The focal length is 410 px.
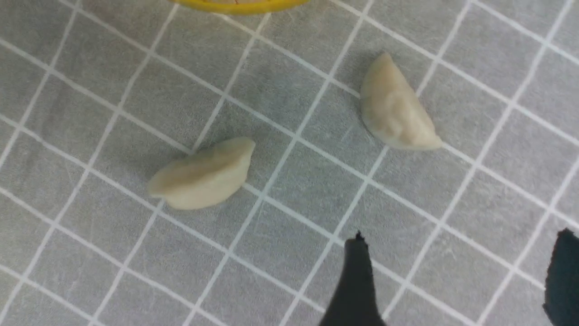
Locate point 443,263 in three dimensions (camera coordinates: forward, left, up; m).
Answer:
(0.237, -0.083, -0.053)

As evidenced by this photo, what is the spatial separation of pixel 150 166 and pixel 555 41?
0.242m

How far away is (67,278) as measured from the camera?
24.7cm

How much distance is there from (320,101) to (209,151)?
70mm

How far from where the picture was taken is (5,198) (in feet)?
0.806

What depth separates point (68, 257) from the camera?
245 mm

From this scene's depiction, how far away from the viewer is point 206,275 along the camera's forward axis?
0.795 feet

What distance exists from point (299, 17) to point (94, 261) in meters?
0.187

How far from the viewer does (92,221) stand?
0.801ft

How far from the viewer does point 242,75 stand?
0.238m

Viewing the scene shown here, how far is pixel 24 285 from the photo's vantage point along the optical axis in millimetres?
247

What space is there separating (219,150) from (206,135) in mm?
16

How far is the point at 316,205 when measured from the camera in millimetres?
239

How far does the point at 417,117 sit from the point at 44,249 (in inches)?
9.00

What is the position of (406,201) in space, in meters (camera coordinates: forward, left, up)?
(0.236, -0.062, -0.018)

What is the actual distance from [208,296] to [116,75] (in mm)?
140

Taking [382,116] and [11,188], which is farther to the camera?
[11,188]

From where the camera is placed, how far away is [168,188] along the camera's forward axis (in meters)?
0.214

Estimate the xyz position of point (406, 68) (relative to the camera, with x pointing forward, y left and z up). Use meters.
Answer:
(0.234, -0.062, 0.058)

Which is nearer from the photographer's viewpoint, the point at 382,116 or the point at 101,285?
the point at 382,116
